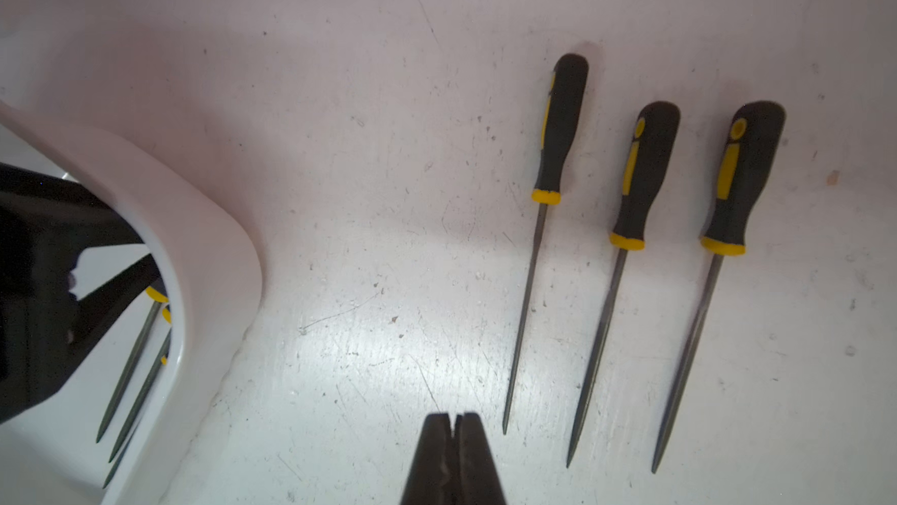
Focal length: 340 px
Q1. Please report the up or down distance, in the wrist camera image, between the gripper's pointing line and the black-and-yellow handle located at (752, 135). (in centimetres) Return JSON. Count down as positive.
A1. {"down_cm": -6.0}

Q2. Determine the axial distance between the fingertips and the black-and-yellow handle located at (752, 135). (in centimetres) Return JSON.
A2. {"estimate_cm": 8.4}

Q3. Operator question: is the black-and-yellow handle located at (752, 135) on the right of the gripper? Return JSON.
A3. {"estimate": true}

